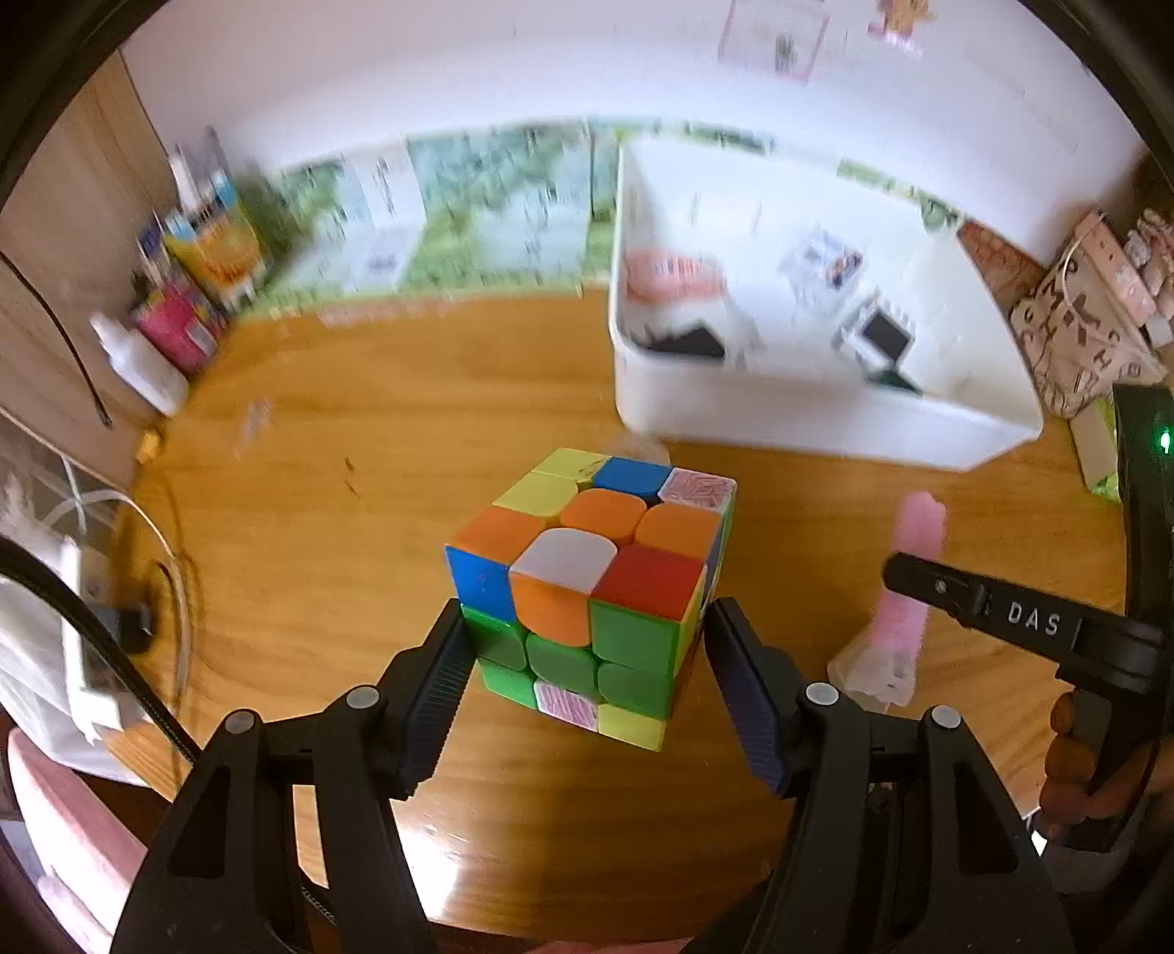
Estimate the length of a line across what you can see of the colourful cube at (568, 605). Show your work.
Physical size ≈ 7.3 cm
Opposite edges: (536, 708), (616, 457)
Size in pixels = √((616 - 536)² + (708 - 457)²) = 263 px
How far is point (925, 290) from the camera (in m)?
0.314
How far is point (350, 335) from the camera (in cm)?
31.1
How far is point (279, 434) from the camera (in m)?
0.280
